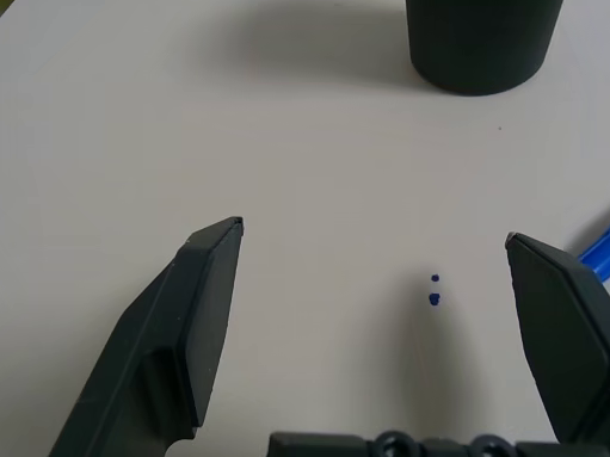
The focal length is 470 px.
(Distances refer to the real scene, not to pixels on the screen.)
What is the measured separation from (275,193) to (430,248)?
0.07m

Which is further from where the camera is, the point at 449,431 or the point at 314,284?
the point at 314,284

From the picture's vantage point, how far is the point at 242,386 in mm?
160

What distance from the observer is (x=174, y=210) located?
0.707 ft

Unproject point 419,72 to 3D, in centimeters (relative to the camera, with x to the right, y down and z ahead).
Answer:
(5.6, -7.6, 22.5)

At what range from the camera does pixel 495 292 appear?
0.16 m

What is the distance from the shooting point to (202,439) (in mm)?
153

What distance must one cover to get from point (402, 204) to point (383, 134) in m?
0.04

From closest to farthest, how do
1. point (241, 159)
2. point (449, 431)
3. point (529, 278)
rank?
point (529, 278), point (449, 431), point (241, 159)

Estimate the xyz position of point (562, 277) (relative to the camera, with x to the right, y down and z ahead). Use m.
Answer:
(0.054, 0.010, 0.095)

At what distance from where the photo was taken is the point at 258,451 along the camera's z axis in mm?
146

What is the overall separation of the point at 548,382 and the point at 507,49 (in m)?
0.14

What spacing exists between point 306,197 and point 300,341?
65mm

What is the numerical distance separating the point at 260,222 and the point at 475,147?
0.10 metres

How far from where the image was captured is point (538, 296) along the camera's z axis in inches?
4.12

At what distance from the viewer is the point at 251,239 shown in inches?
7.70

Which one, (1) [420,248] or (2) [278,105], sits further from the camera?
(2) [278,105]

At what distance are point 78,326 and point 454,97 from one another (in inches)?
7.44

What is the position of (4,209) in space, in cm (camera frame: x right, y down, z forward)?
(-15.1, -1.0, 24.4)

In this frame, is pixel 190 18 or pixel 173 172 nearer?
pixel 173 172

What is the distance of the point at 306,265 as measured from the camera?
18.2cm

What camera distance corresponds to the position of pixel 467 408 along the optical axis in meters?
0.14

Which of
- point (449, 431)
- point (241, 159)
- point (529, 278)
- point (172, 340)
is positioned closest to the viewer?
point (172, 340)
